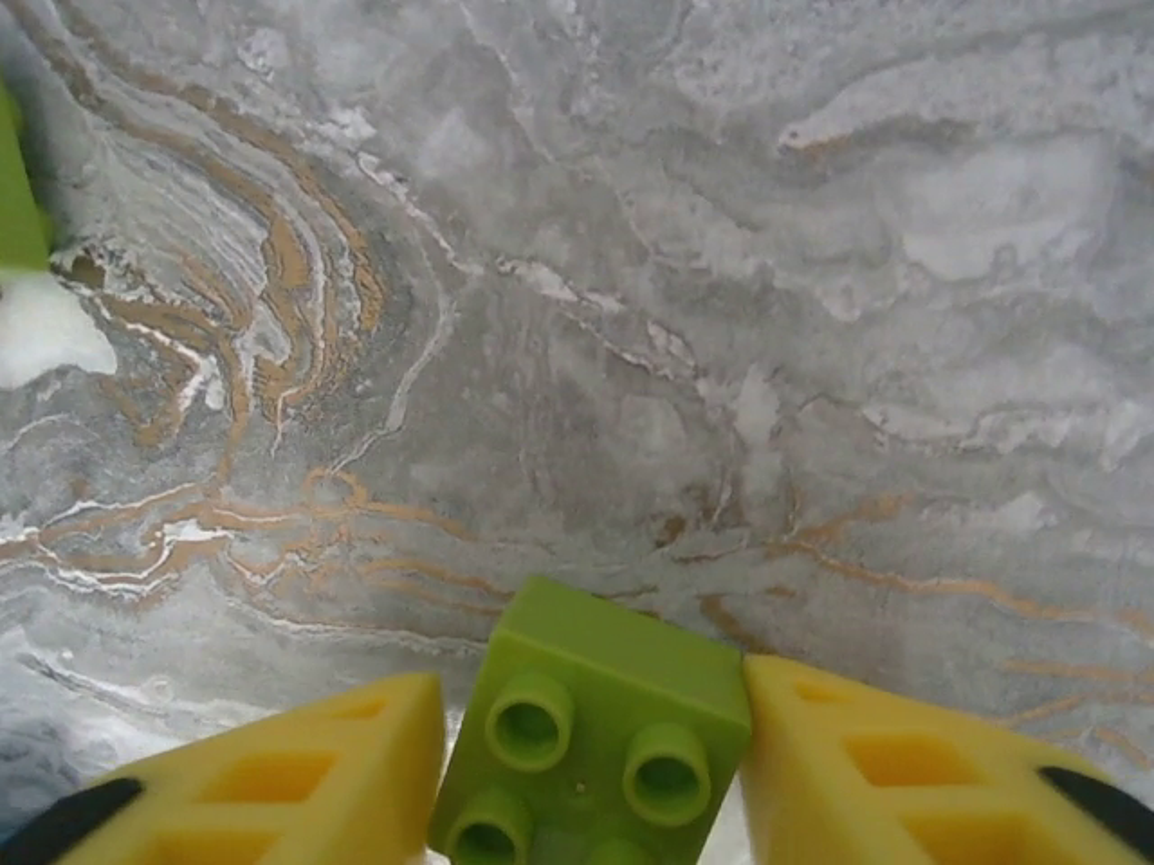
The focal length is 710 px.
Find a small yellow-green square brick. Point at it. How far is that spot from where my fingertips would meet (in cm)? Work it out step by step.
Where the fingertips would meet: at (587, 699), depth ≈ 9.3 cm
Small yellow-green square brick: at (603, 739), depth ≈ 8.0 cm
Forward = object depth - fingertip depth = 8.0 - 9.3 = -1.3 cm
Right of the fingertips ≈ 0.2 cm
Down from the fingertips ≈ -0.1 cm
Total distance = √(forward² + right² + down²) = √((-1.3)² + 0.2² + (-0.1)²) = 1.3 cm
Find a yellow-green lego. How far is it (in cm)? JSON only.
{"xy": [26, 226], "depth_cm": 9.4}
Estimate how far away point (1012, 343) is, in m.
0.09
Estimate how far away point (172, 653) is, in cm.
11.0
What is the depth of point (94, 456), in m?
0.11
